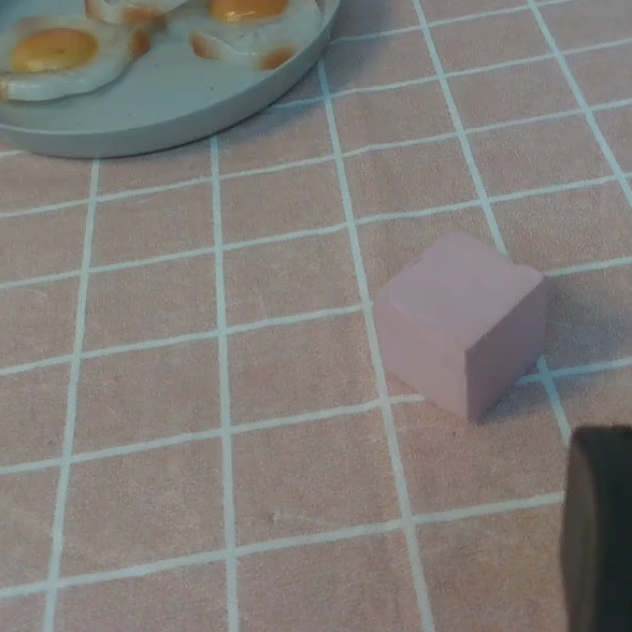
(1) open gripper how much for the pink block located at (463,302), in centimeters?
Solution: 5 centimeters
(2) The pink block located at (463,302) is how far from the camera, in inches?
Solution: 10 inches
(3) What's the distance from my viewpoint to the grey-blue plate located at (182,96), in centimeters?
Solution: 42 centimeters
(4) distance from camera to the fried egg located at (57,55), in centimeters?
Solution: 44 centimeters
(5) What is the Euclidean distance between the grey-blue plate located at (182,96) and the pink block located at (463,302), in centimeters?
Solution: 20 centimeters
